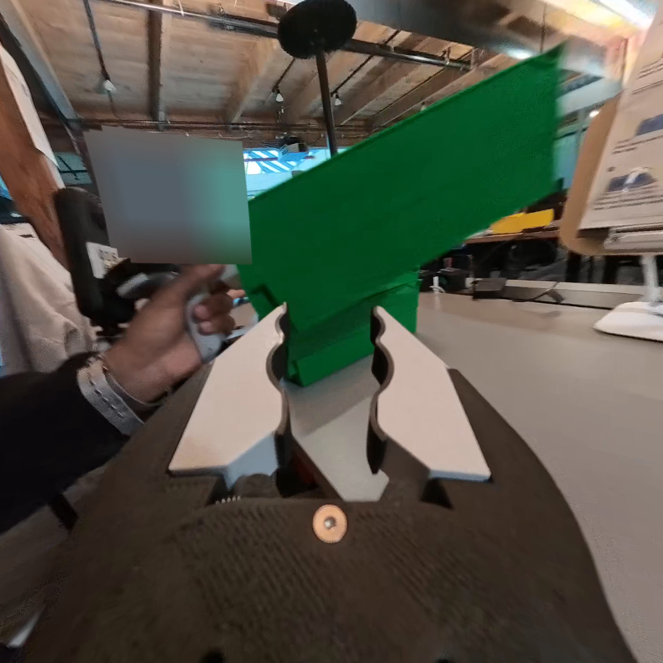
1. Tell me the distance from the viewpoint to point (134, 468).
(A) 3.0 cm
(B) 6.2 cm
B
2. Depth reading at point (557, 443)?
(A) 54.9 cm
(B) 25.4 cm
B
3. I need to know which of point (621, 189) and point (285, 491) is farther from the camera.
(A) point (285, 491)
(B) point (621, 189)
B
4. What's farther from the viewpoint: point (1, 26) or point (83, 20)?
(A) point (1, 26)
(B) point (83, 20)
B
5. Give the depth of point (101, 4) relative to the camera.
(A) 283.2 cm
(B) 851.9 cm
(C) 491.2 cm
A
